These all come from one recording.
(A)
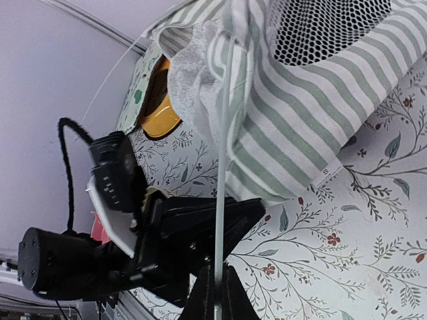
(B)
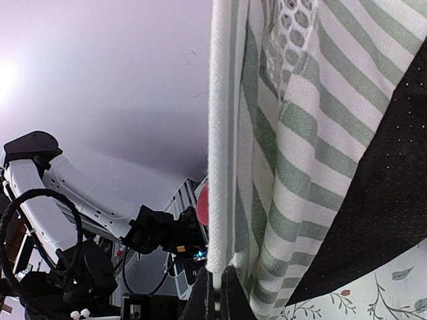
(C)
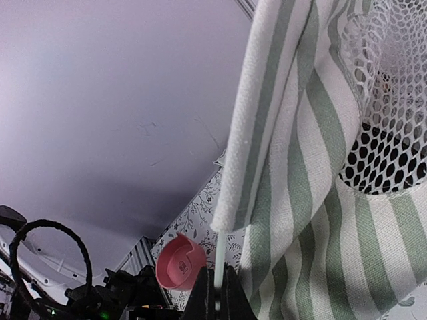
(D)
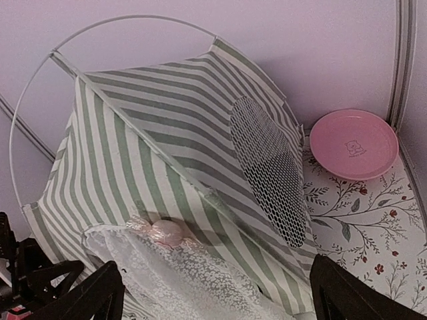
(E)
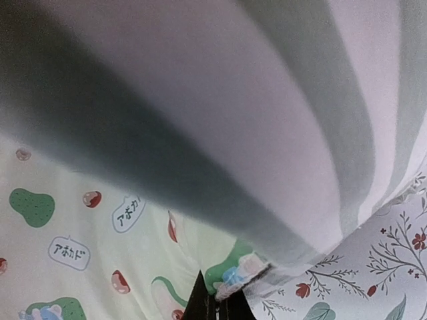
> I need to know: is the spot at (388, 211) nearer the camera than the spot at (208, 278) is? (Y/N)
N.
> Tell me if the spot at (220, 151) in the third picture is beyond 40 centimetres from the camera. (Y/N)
Y.
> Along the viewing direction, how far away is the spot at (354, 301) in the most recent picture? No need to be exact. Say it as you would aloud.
Twelve centimetres.
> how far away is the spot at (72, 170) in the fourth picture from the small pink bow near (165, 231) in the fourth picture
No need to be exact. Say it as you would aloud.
Twelve centimetres.
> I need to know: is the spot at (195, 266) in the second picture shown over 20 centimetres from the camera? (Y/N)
Y.
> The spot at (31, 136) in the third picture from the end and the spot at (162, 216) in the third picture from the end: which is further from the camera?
The spot at (162, 216) in the third picture from the end.
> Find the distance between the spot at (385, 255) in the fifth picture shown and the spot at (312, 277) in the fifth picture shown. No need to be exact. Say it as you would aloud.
Six centimetres.
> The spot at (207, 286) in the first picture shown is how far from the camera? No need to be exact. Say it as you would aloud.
Seven centimetres.
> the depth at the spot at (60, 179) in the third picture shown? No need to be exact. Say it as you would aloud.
Fifty-two centimetres.
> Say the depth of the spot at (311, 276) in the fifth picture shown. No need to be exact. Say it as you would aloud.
Fourteen centimetres.
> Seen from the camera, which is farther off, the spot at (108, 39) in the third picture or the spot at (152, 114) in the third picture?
The spot at (152, 114) in the third picture.
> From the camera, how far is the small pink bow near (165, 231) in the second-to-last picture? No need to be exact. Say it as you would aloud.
Fifteen centimetres.
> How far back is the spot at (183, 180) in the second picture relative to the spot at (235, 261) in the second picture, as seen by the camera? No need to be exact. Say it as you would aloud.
Fifty-nine centimetres.
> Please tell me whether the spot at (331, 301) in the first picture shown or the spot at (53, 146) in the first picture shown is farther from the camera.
The spot at (53, 146) in the first picture shown.
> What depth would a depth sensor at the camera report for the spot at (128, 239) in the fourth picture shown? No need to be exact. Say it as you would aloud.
Eighteen centimetres.
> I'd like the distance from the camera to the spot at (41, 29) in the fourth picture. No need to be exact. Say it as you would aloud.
Thirty-nine centimetres.
